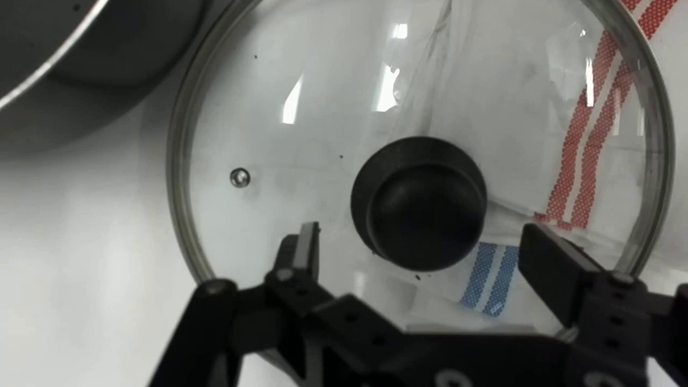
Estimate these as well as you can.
Looking at this photo, what's the depth of the surface at (530, 188)?
a: 9 centimeters b: 19 centimeters c: 6 centimeters d: 13 centimeters
b: 19 centimeters
Looking at this photo, what's the depth of the knob at (427, 214)?
a: 11 centimeters b: 36 centimeters c: 16 centimeters d: 24 centimeters
c: 16 centimeters
Looking at this photo, what's the depth of the surface at (131, 323)?
a: 98 centimeters b: 47 centimeters c: 23 centimeters d: 205 centimeters
c: 23 centimeters
